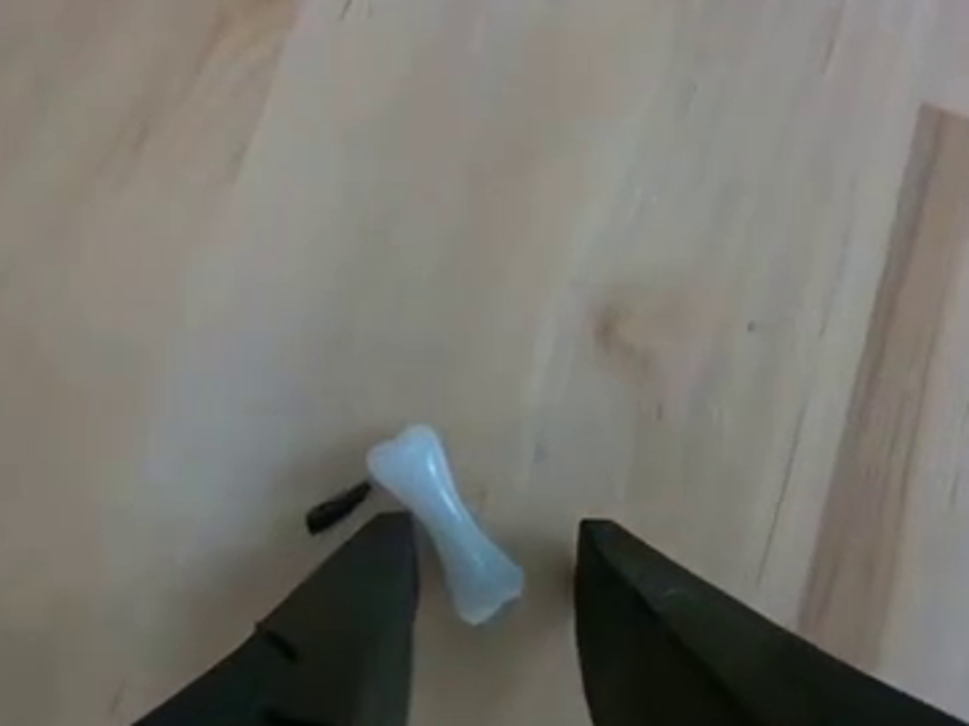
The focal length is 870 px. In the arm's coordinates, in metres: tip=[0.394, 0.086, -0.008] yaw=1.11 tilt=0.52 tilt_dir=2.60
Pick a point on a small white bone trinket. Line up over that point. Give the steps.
Small white bone trinket: pixel (439, 524)
Where the gripper would land: (509, 570)
Offset right in the picture ≈ -0.009 m
Offset up in the picture ≈ 0.005 m
Picture right, in the arm's axes = (cos(yaw), sin(yaw)) = (cos(1.11), sin(1.11)) = (0.445, 0.896)
Picture up, in the arm's axes = (-sin(yaw), cos(yaw)) = (-0.896, 0.445)
Move = offset right × picture right + offset up × picture up = -0.009 × (0.445, 0.896) + 0.005 × (-0.896, 0.445) = (-0.008, -0.006) m
Target = tip + move = (0.394, 0.086) + (-0.008, -0.006) = (0.386, 0.080) m
Distance to move = √((-0.008)² + (-0.006)²) = 0.010 m
Lined up already (within 0.02 m)? 0.010 < 0.02, so yes
